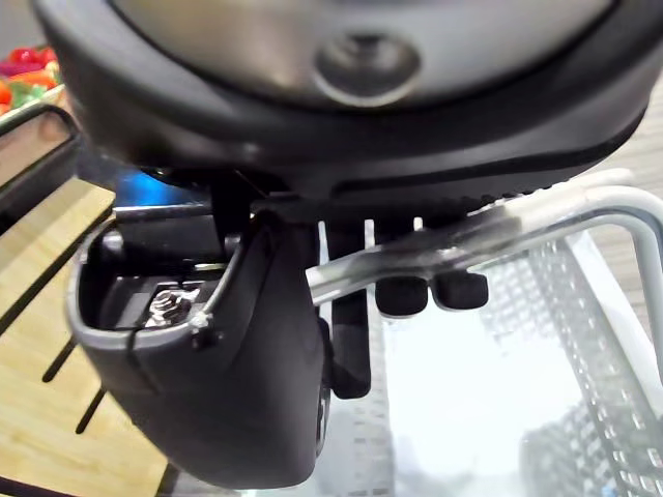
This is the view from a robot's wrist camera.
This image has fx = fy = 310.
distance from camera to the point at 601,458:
232 millimeters
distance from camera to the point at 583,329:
263 millimeters
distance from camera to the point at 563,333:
290 millimeters
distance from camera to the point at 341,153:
50 millimeters
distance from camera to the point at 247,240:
59 millimeters
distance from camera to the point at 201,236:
59 millimeters
